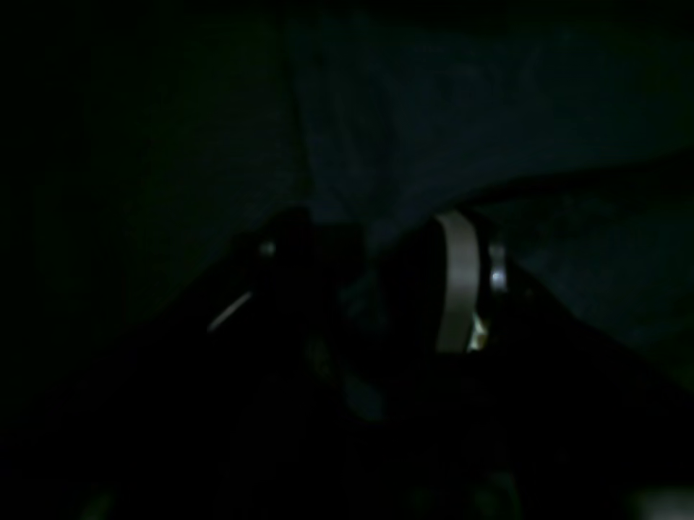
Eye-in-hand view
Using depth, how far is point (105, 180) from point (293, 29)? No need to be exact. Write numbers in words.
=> Ten centimetres
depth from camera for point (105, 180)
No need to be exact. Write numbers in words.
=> Seventeen centimetres
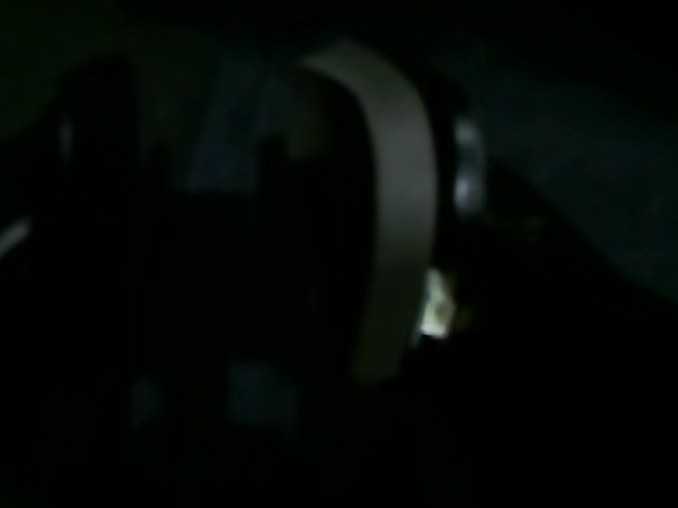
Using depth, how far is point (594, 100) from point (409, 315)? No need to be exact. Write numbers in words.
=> Fourteen centimetres
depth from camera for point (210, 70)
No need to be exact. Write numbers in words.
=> Twenty-one centimetres
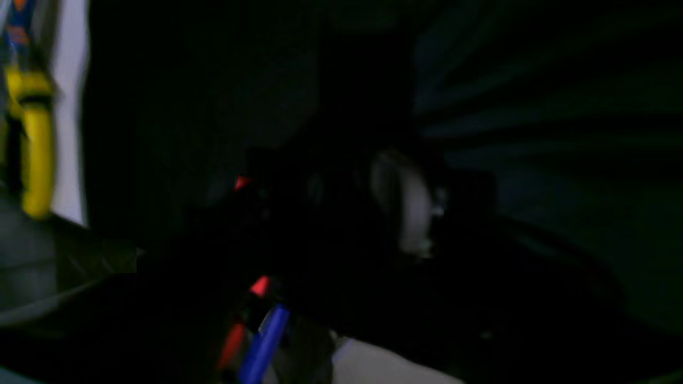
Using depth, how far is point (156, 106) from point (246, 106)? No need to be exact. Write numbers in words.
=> Six centimetres
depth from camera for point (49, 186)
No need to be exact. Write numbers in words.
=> Twenty-two centimetres
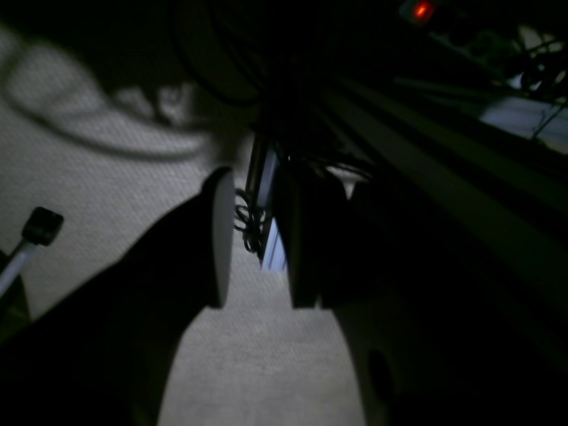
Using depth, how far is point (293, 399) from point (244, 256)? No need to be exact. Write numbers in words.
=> Forty-nine centimetres
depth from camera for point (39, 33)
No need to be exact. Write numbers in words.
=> Forty-seven centimetres
